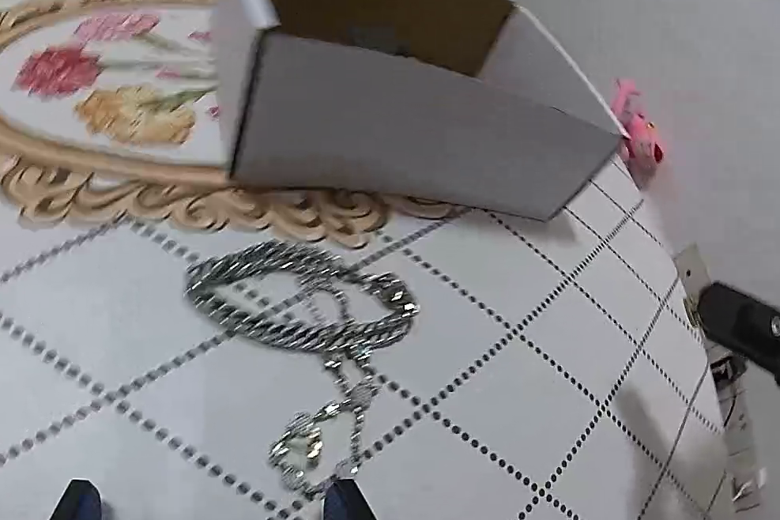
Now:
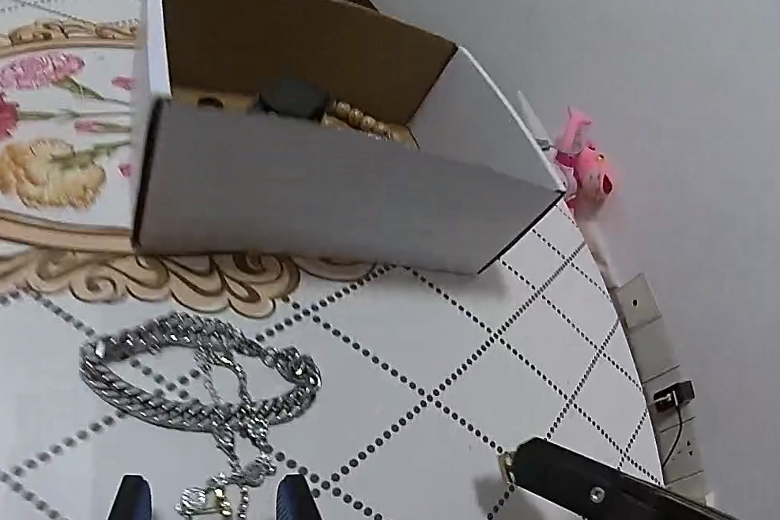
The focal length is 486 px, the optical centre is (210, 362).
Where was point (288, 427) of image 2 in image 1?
[389, 350]
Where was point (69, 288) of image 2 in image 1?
[169, 217]
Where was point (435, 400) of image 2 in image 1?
[520, 334]
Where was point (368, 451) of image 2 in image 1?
[463, 378]
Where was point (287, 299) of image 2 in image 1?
[379, 233]
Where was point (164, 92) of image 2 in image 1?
[267, 23]
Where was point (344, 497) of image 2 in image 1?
[443, 421]
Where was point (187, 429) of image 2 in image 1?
[295, 349]
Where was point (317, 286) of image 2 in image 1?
[405, 222]
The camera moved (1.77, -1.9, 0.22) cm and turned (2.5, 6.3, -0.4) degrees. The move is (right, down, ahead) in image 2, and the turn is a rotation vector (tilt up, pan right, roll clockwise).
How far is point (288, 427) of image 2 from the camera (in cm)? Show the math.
Match in image 1: (389, 350)
Lens distortion: too large to triangulate
Estimated depth ~ 16.9 cm
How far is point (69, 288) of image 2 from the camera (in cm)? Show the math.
Match in image 1: (169, 217)
Lens distortion: small
With the camera's turn undone = (169, 217) rotated by (-2.5, -6.3, 0.4) degrees = (116, 237)
Shift in y = 237 - 288 = -51 px
Pixels from centre = 237 - 362 = -125 px
Depth = (focal length * move down - pixels from centre * move ahead) / shift = (486 * (-1.9) - (-125) * 0.22) / (-51) = (-923.4 - (-27.5)) / (-51) = -895.9 / (-51) = 17.6 cm
